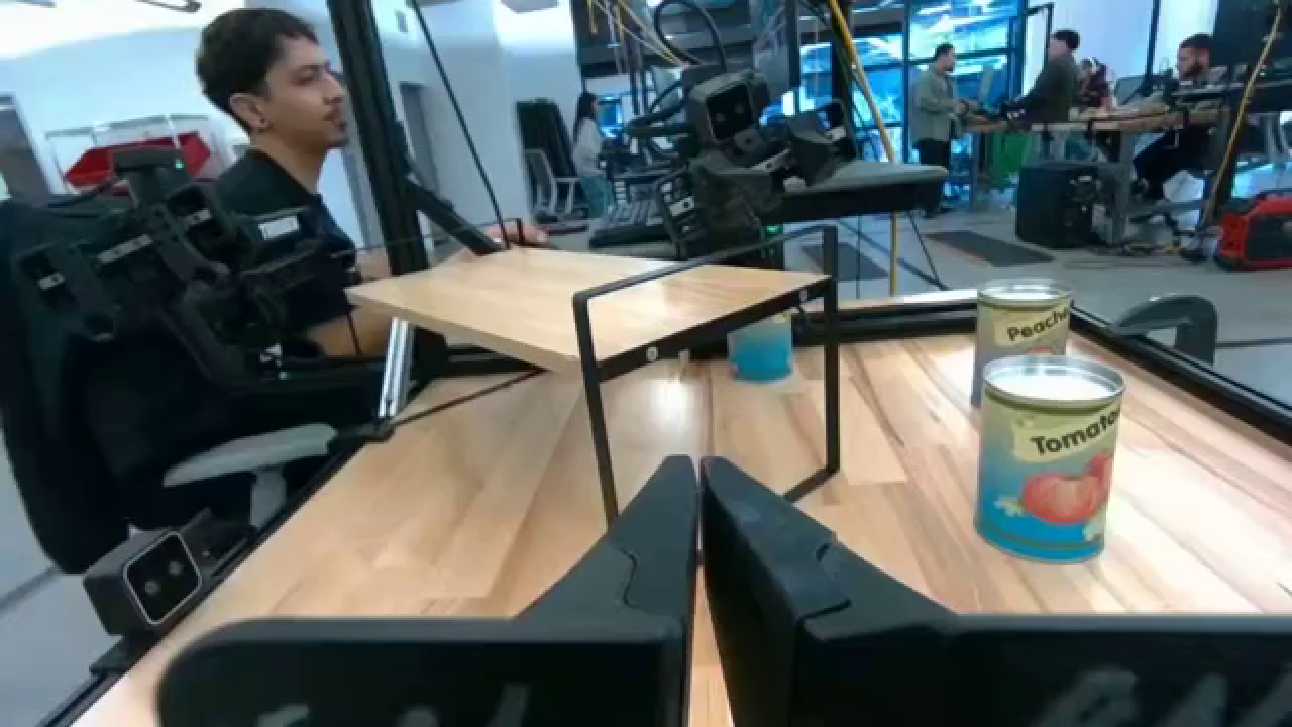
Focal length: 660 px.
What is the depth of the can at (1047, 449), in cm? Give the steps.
Physical span ~ 11.5 cm
Edges: (1037, 558), (1057, 357)
Span in pixels = sqrt((1057 - 1037)**2 + (558 - 357)**2) = 202 px
Distance = focal length * physical span / span in pixels = 660 * 11.5 / 202 = 37.6 cm
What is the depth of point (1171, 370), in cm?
55.5
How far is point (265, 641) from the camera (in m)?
0.035
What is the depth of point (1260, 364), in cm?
254.2
